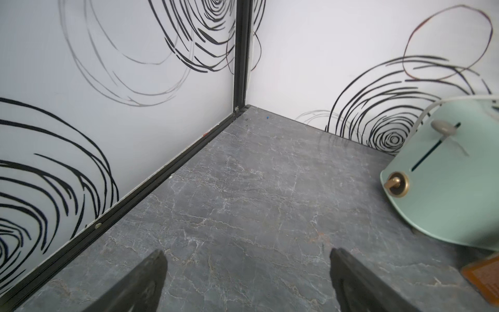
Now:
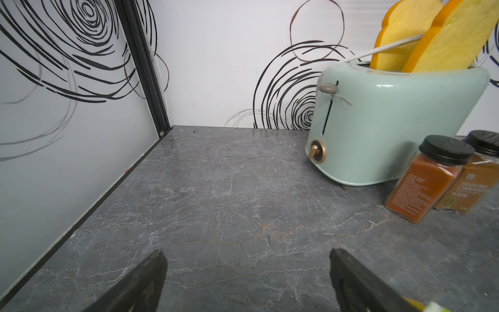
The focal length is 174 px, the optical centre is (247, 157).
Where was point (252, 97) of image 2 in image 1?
[334, 100]
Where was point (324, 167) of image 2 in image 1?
[399, 203]
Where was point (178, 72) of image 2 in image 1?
[270, 56]
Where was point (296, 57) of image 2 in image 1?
[404, 70]
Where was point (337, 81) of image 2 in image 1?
[458, 123]
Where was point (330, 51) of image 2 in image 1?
[452, 74]
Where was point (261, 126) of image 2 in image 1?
[333, 131]
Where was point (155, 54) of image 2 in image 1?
[254, 34]
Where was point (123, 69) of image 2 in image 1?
[226, 44]
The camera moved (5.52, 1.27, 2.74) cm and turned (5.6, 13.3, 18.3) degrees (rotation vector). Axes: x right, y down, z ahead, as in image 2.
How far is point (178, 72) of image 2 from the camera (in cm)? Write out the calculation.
Same point in image 1: (270, 56)
Lens distortion: small, but non-square pixels can throw off triangulation
Depth: about 45.4 cm
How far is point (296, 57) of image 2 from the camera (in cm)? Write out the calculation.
Same point in image 1: (404, 70)
Lens distortion: small, but non-square pixels can throw off triangulation
Depth: about 41.1 cm
